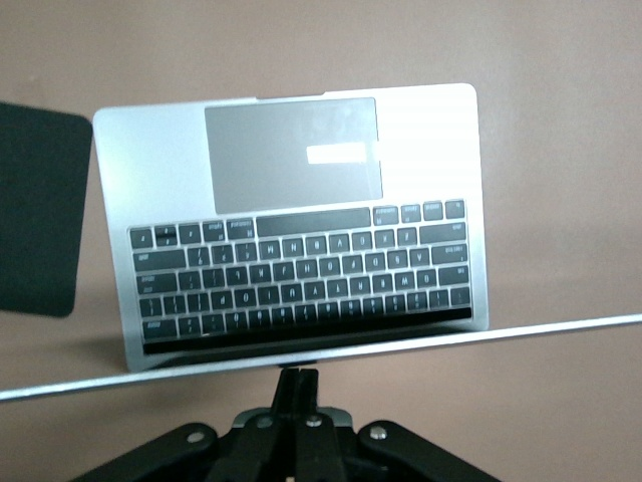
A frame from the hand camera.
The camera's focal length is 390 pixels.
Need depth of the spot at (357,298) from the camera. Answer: I'd say 324 mm.
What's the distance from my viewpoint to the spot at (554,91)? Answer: The depth is 328 mm.
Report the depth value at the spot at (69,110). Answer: It's about 299 mm away.
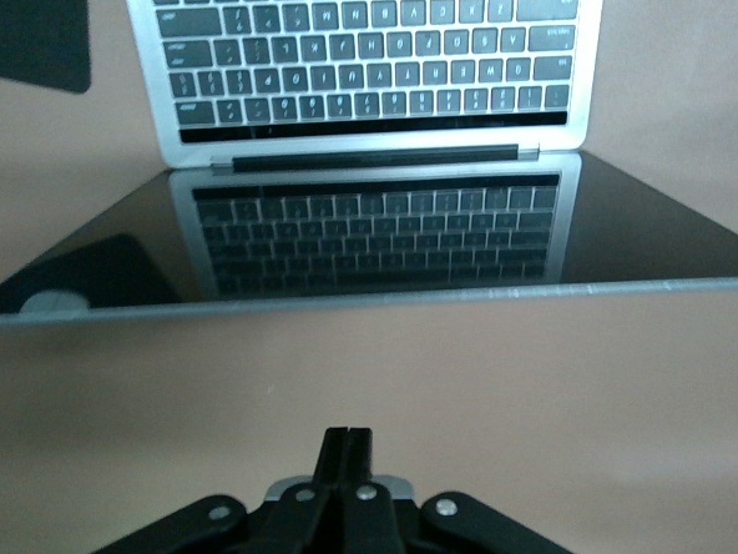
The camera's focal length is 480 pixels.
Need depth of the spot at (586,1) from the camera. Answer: I'd say 306 mm.
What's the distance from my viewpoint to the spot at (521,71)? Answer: The depth is 324 mm.
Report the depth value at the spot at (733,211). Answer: It's about 371 mm away.
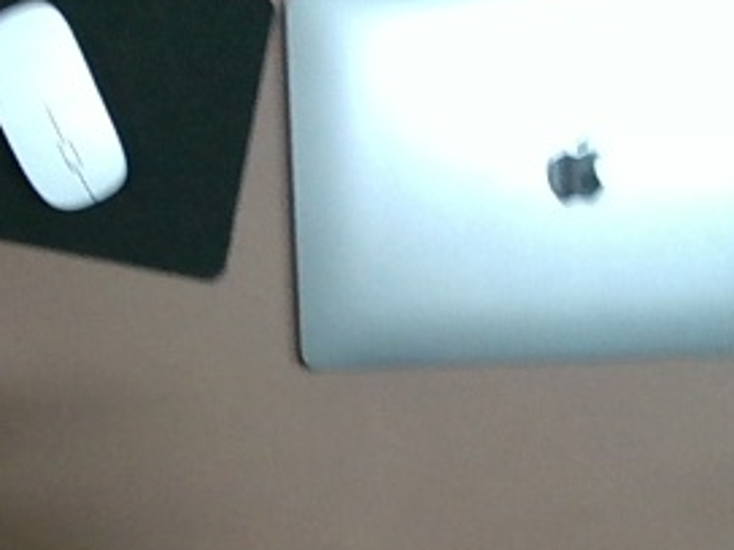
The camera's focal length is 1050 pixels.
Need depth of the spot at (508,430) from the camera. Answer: I'd say 614 mm.
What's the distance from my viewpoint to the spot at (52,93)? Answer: The depth is 555 mm.
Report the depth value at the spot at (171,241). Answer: It's about 589 mm away.
